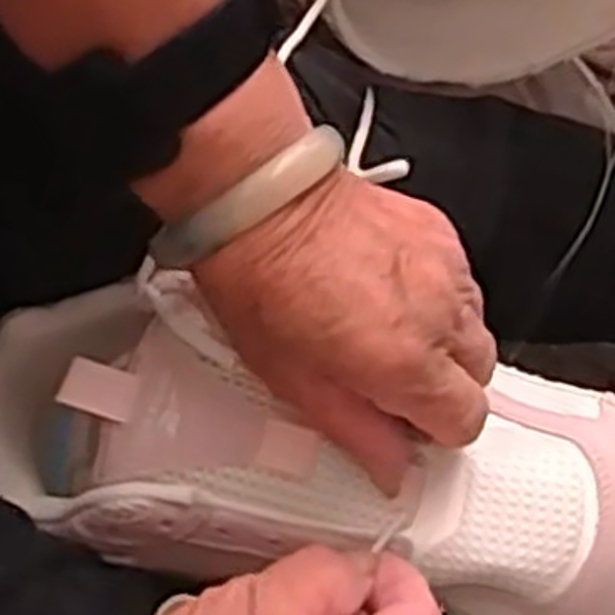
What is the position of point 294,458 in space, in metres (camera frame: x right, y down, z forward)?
(-0.004, 0.048, 0.369)

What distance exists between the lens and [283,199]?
0.328 m

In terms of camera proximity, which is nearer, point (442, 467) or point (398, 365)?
point (398, 365)

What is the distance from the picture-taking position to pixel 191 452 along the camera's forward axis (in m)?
0.372

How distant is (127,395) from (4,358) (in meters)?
0.058

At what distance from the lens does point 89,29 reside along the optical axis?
29.4 cm

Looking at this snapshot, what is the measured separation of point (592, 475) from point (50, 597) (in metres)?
0.173

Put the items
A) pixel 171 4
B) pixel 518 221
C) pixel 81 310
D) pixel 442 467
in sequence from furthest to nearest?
pixel 518 221 > pixel 81 310 > pixel 442 467 > pixel 171 4

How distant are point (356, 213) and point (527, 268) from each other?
0.570ft

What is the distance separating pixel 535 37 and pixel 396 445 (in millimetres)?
245

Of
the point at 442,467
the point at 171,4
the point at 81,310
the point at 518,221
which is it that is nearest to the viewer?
the point at 171,4

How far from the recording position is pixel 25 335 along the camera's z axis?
1.341ft

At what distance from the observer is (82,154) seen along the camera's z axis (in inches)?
15.64

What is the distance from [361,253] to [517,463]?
0.095 m

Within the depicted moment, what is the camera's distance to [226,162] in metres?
0.315

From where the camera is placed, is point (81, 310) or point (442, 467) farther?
point (81, 310)

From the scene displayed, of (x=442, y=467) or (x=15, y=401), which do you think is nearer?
(x=442, y=467)

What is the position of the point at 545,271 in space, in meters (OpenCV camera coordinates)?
(0.104, -0.016, 0.492)

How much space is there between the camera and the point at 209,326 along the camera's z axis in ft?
1.231

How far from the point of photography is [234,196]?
32.2 centimetres

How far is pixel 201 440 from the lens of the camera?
372mm

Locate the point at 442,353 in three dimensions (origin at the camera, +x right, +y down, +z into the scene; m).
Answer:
(0.039, 0.013, 0.330)
